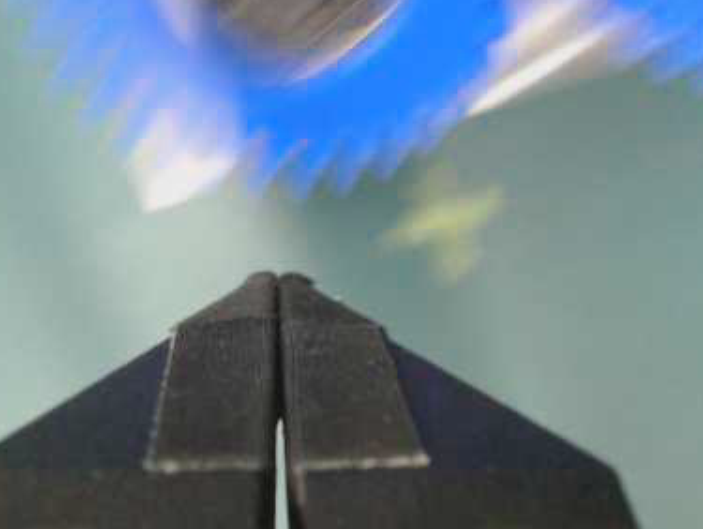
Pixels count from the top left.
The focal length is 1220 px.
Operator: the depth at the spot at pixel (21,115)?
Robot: 24.8 cm
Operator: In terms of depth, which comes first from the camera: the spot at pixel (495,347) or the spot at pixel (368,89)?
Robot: the spot at pixel (368,89)
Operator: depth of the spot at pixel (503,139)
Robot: 25.2 cm
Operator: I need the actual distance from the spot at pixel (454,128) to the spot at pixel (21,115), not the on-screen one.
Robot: 8.9 cm
